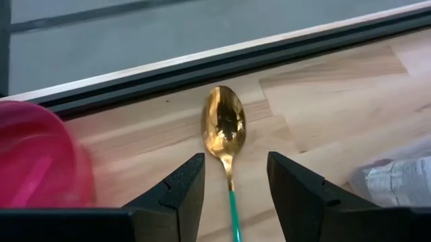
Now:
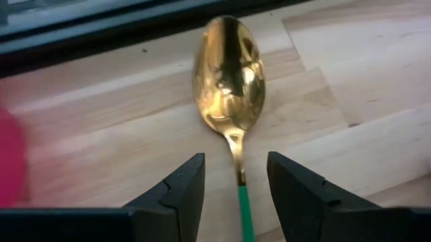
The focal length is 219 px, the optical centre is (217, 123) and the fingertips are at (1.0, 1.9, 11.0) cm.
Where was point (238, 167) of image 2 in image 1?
[229, 179]
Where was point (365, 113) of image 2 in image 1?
[310, 144]
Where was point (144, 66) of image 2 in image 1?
[167, 111]
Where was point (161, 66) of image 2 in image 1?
[178, 111]
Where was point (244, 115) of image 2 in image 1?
[232, 147]
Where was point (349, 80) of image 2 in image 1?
[300, 122]
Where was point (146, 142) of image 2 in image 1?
[170, 163]
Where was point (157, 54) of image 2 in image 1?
[175, 103]
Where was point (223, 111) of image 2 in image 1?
[220, 145]
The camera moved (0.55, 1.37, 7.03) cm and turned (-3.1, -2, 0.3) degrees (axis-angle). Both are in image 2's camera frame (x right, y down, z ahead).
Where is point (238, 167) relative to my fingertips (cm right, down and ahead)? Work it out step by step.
Match in image 1: (229, 179)
Lens distortion: small
Without the rotation = (229, 179) rotated by (3.1, 2, -0.3) degrees = (237, 167)
Disparity in x = 237 - 238 = -1 px, too small to triangulate
Depth by eye: about 11.3 cm
Right of the camera = (x - centre x) * depth / focal length = (238 - 217) * 11.3 / 219 = 1.1 cm
Down from the camera = (y - centre y) * depth / focal length = (167 - 123) * 11.3 / 219 = 2.3 cm
From the fingertips = (right, down, depth) - fingertips = (1.1, 2.3, 11.3) - (1.0, 1.9, 11.0) = (0.1, 0.4, 0.3) cm
Is that point where the fingertips would close? yes
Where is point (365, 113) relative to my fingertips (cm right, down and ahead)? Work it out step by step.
Match in image 1: (310, 144)
Lens distortion: small
Without the rotation = (310, 144) rotated by (3.1, 2, -0.3) degrees = (319, 132)
Disparity in x = 319 - 365 = -46 px
Pixels from centre = 319 - 217 = 102 px
Depth = (focal length * move right - pixels from centre * move ahead) / disparity = (219 * 0.55 - 102 * 7.03) / (-46) = (120.45 - 717.06) / (-46) = -596.61 / (-46) = 13.0 cm
Right of the camera = (x - centre x) * depth / focal length = (365 - 217) * 13.0 / 219 = 8.8 cm
Down from the camera = (y - centre y) * depth / focal length = (113 - 123) * 13.0 / 219 = -0.6 cm
From the fingertips = (right, down, depth) - fingertips = (8.8, -0.6, 13.0) - (1.0, 1.9, 11.0) = (7.8, -2.5, 2.0) cm
Is that point where the fingertips would close? no
